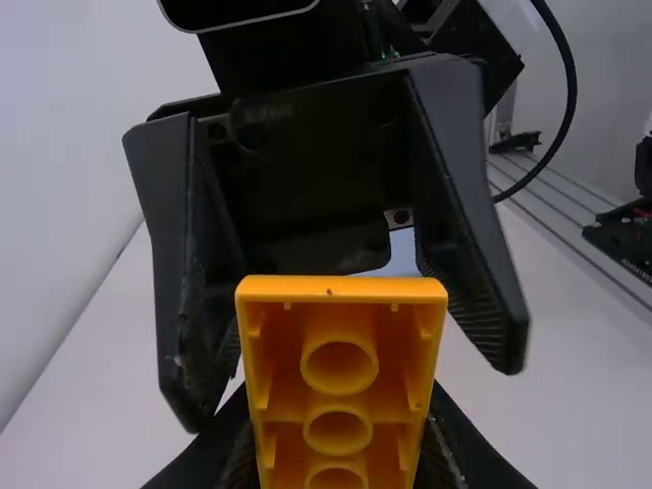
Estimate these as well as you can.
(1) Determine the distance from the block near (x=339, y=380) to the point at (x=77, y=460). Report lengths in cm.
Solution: 39.8 centimetres
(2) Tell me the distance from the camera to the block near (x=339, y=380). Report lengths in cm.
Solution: 7.0 centimetres
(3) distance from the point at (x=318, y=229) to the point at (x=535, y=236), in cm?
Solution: 55.6 centimetres
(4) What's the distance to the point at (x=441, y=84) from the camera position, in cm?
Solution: 10.3 centimetres
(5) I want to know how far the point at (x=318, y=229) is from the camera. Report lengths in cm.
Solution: 13.6 centimetres
